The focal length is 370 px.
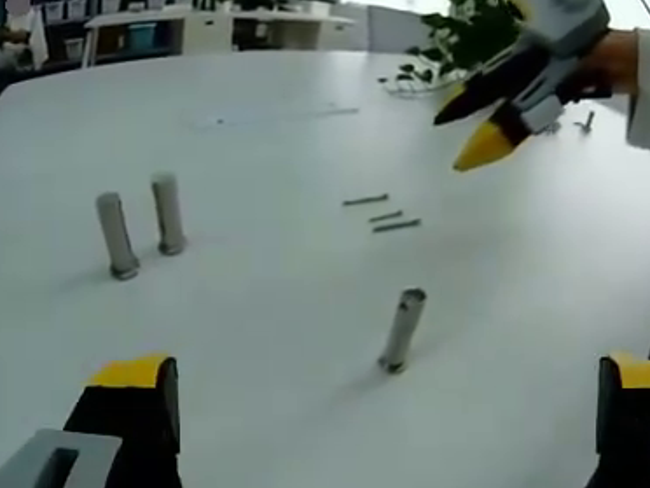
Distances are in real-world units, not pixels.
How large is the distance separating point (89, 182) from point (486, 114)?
2.589ft

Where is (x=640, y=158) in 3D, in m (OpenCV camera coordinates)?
(0.874, -0.217, 0.731)

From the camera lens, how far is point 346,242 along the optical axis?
326 mm

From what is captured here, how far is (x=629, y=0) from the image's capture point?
1320 millimetres

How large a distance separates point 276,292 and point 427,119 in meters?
0.52

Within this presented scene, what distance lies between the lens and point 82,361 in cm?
19.5

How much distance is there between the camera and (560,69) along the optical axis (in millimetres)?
213

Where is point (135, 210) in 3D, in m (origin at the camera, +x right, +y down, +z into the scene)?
(-0.187, -0.027, 0.327)

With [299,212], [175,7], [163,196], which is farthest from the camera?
[175,7]

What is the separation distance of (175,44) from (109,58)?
2026 mm

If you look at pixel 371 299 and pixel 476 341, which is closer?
pixel 476 341

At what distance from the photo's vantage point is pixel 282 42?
134.18 inches

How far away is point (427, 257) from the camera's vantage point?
12.47 inches

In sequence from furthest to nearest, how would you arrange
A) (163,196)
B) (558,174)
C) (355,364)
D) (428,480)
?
(558,174) → (163,196) → (355,364) → (428,480)

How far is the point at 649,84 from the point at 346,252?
286 millimetres

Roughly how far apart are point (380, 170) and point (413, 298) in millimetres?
287

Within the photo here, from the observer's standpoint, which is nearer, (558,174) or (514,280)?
(514,280)

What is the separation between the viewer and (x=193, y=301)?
0.826 ft

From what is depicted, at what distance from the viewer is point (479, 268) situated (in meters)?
0.31

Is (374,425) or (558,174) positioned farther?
(558,174)

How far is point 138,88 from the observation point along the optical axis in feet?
2.11

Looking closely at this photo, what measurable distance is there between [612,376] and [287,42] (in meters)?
3.88

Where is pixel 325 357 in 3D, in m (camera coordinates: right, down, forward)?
(-0.001, 0.073, 0.229)
